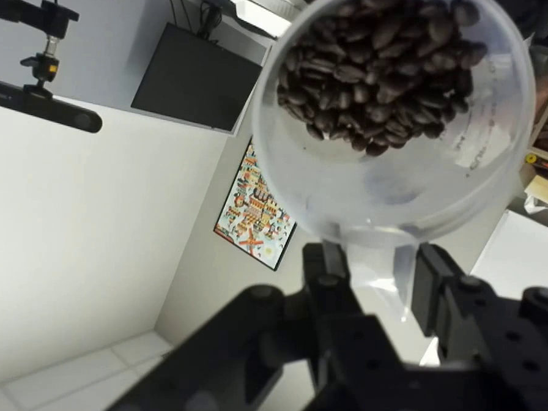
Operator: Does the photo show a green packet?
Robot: no
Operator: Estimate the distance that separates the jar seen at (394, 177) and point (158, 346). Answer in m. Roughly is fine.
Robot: Around 3.0 m, point to point.
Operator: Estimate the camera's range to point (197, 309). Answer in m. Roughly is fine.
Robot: 2.8 m or so.
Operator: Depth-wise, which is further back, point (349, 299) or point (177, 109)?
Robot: Point (177, 109) is further away.
